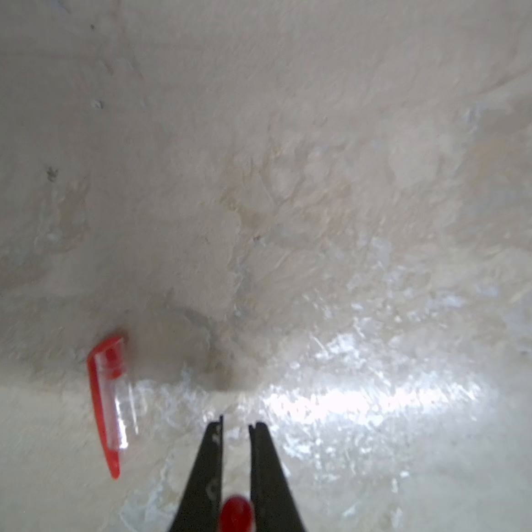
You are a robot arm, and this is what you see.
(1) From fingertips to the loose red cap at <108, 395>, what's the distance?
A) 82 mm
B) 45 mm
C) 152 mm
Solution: B)
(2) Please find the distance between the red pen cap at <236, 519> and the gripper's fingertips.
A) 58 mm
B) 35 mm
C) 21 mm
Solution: B)
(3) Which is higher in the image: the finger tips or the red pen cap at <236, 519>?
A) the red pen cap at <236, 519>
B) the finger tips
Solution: B)
